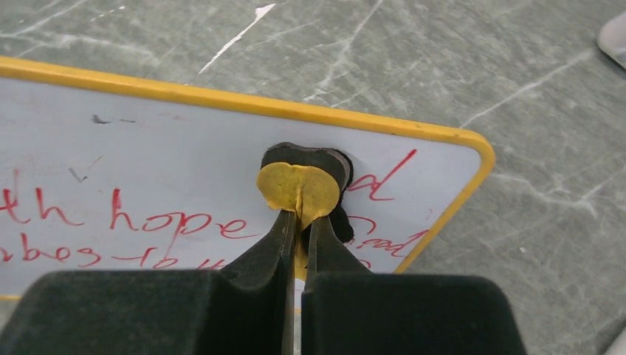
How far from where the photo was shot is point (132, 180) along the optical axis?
0.158 meters

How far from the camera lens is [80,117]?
0.450ft

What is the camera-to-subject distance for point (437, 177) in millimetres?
151

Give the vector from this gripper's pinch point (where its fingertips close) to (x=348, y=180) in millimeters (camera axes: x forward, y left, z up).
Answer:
(3, -20, 16)

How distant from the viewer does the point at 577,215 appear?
30.0cm

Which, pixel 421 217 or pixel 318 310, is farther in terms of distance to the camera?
pixel 421 217

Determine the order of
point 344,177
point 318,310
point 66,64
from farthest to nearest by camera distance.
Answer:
1. point 66,64
2. point 344,177
3. point 318,310

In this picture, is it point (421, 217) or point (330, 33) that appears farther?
point (330, 33)

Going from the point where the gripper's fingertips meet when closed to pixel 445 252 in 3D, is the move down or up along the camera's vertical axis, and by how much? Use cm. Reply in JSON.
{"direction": "down", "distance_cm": 5.2}

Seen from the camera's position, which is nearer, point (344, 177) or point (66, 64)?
point (344, 177)

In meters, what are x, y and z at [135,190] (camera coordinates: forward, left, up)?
(0.161, 0.093, -0.007)

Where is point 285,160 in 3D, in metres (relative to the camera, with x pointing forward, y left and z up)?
(0.134, 0.014, 0.006)

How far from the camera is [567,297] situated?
0.294 meters

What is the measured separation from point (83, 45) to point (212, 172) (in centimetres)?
26.2

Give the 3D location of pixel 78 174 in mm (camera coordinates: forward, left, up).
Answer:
(156, 118, 1)

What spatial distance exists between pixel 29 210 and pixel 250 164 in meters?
0.129

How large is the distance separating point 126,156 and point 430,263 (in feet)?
0.843

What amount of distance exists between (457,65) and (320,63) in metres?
0.133

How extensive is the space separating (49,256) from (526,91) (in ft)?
1.340

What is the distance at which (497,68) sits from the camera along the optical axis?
1.018 feet

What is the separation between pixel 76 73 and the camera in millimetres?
128

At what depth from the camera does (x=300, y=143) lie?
0.141 metres

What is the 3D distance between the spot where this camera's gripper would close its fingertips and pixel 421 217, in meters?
0.063

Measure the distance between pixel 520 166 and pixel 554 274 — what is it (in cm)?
10.4

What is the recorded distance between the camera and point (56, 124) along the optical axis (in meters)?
0.139

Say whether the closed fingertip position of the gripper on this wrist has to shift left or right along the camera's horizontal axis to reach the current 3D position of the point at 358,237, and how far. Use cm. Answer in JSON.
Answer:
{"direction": "right", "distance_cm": 2.8}

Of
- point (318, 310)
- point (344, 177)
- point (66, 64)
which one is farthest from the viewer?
point (66, 64)
